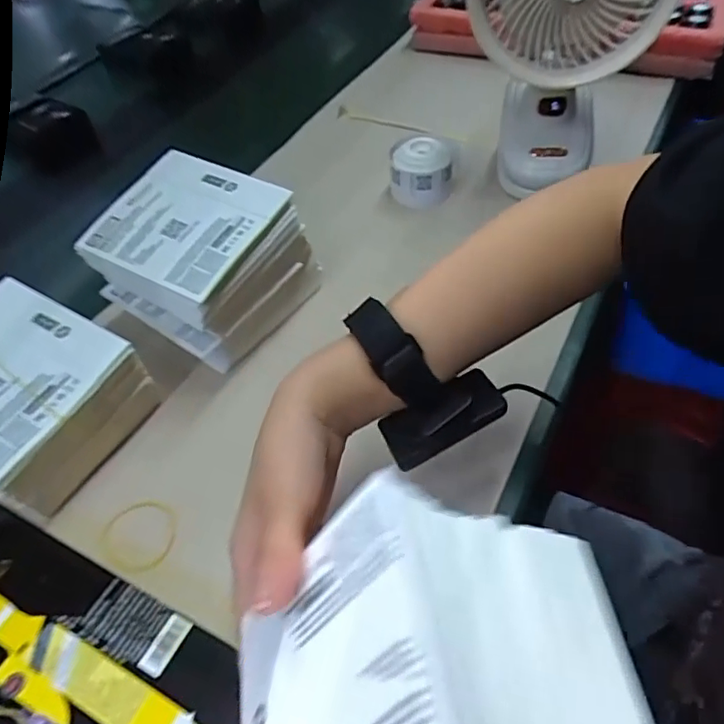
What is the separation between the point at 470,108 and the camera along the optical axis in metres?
0.818

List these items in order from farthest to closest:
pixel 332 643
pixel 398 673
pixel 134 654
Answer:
1. pixel 134 654
2. pixel 332 643
3. pixel 398 673

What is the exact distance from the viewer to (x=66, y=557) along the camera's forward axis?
361 millimetres

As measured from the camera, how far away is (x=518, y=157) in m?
0.553

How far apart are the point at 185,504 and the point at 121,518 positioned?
4.4 cm

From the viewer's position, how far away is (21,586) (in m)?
0.351

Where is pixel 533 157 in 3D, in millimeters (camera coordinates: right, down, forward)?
(161, -192, 539)

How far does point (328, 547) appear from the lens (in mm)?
221

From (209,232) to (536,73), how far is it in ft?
1.008

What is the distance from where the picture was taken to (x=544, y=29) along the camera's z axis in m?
0.500

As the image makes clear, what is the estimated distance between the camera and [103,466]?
41.6 cm

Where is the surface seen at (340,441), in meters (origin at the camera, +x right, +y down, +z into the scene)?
(-0.011, 0.041, 0.295)

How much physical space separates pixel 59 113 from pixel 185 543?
0.648 metres

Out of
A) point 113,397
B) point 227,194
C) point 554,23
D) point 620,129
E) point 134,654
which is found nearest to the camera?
point 134,654

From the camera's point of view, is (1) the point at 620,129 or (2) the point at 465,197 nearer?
(2) the point at 465,197

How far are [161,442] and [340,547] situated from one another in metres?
0.254

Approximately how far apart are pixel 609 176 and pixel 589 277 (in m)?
0.056

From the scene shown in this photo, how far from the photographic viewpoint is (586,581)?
0.690 feet

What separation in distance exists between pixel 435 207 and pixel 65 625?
1.514ft

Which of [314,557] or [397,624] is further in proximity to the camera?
[314,557]

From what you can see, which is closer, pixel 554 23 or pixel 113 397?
pixel 113 397

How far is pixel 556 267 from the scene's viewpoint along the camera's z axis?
310 mm

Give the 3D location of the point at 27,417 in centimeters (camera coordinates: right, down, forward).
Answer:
(-20.4, 3.4, 34.9)
